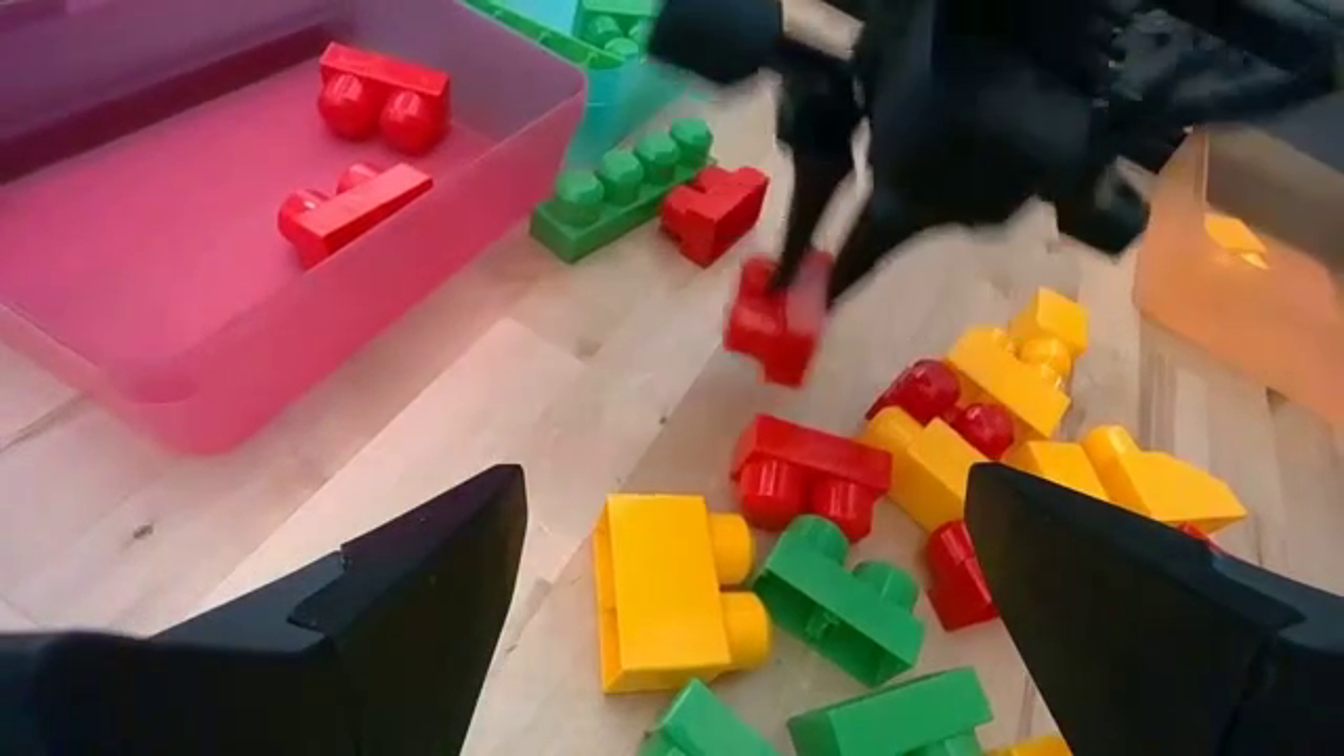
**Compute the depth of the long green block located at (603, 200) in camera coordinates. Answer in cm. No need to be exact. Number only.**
37

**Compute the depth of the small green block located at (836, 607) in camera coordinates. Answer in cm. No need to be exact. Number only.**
25

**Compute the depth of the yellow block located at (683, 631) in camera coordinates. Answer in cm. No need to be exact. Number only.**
23

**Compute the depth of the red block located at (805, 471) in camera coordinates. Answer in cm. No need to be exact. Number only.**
29

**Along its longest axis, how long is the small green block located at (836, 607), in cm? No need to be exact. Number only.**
6

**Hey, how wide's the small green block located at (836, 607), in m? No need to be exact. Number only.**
0.04

